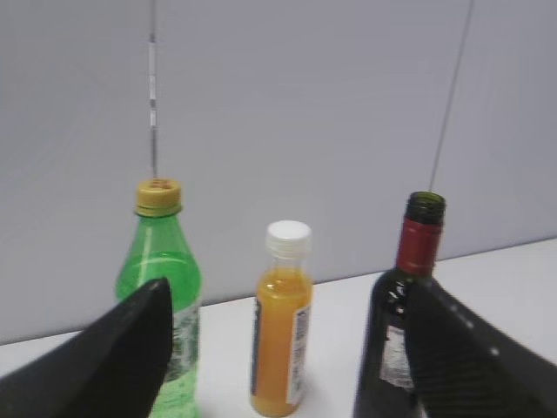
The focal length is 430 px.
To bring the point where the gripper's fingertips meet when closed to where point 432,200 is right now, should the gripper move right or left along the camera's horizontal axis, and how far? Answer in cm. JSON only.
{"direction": "right", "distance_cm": 11.3}

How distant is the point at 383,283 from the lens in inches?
13.16

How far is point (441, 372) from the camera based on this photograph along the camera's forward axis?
9.7 cm

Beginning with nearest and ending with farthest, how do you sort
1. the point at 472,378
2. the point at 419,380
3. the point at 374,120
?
the point at 472,378
the point at 419,380
the point at 374,120

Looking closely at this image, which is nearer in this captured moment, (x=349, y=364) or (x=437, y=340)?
(x=437, y=340)

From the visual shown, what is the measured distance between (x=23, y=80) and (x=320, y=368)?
40.8 cm

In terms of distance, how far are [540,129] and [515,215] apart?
5.87 inches

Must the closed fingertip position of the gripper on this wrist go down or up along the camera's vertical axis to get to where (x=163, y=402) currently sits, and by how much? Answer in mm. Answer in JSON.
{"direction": "down", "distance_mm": 128}

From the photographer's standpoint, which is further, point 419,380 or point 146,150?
point 146,150

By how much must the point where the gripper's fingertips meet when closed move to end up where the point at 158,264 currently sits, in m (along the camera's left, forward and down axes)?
(0.088, 0.181, 0.015)

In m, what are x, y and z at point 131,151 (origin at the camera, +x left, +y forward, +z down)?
(0.159, 0.457, -0.047)

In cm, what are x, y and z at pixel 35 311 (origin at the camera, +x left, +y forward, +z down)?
(27.8, 48.9, 13.0)

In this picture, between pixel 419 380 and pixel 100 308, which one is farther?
pixel 100 308

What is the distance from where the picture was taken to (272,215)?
0.554 m

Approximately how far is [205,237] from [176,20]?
0.247 meters

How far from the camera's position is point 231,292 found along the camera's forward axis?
572 mm

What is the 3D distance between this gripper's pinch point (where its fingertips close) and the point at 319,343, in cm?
40.4

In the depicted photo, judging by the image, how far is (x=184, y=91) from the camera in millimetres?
454

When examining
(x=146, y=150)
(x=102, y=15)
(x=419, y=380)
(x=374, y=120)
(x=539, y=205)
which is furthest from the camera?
(x=539, y=205)

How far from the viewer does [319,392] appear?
429mm

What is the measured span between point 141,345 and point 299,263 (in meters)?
0.290

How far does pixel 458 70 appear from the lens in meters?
0.584

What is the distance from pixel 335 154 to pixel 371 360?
282 mm

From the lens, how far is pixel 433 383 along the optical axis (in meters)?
0.102

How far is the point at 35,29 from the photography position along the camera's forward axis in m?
0.385

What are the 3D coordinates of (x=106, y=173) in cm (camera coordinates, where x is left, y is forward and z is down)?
(18.5, 45.7, -2.4)

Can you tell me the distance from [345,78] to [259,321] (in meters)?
0.307
